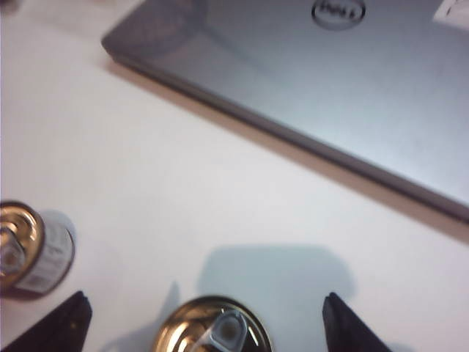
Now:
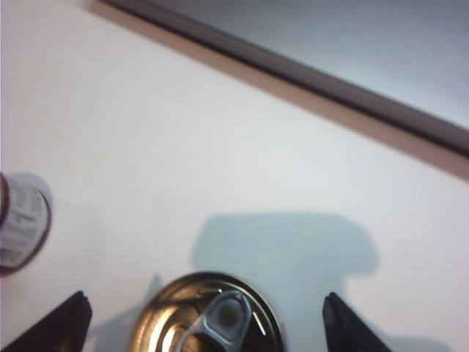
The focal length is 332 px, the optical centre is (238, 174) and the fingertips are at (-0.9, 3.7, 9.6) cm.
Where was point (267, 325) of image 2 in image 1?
[260, 338]
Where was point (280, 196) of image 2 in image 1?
[272, 232]
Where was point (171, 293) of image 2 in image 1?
[183, 313]
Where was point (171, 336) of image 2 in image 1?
[184, 347]
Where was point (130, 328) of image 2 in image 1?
[149, 341]
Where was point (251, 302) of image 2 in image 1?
[247, 320]
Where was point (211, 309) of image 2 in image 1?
[215, 325]
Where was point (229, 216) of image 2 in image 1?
[229, 249]
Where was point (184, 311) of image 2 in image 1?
[194, 327]
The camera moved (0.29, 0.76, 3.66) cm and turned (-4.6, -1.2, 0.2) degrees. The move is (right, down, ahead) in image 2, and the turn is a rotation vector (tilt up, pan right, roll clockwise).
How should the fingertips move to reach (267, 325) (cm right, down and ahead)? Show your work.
Match in image 1: (260, 338)
Lens distortion: small
Corrected for the turn = (260, 338) rotated by (4.6, 1.2, -0.2) degrees = (267, 306)
Disparity in y = 306 - 325 = -19 px
Pixels from centre = 306 - 174 = 132 px
Depth = (focal length * move down - pixels from centre * move ahead) / disparity = (332 * 0.76 - 132 * 3.66) / (-19) = (252.32 - 483.12) / (-19) = -230.8 / (-19) = 12.1 cm
Right of the camera = (x - centre x) * depth / focal length = (267 - 238) * 12.1 / 332 = 1.1 cm
Down from the camera = (y - centre y) * depth / focal length = (325 - 174) * 12.1 / 332 = 5.5 cm
From the fingertips = (right, down, depth) - fingertips = (1.1, 5.5, 12.1) - (-0.9, 3.7, 9.6) = (2.0, 1.8, 2.5) cm
If I closed now, would that point be between the fingertips? no
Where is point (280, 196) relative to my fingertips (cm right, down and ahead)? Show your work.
Match in image 1: (272, 232)
Lens distortion: small
Corrected for the turn = (272, 232) rotated by (4.6, 1.2, -0.2) degrees = (279, 205)
Disparity in y = 205 - 196 = 9 px, too small to triangulate
Depth by eye ~ 16.8 cm
Right of the camera = (x - centre x) * depth / focal length = (280 - 238) * 16.8 / 332 = 2.1 cm
Down from the camera = (y - centre y) * depth / focal length = (196 - 174) * 16.8 / 332 = 1.1 cm
From the fingertips = (right, down, depth) - fingertips = (2.1, 1.1, 16.8) - (-0.9, 3.7, 9.6) = (3.0, -2.6, 7.2) cm
If I closed now, would that point be between the fingertips? no
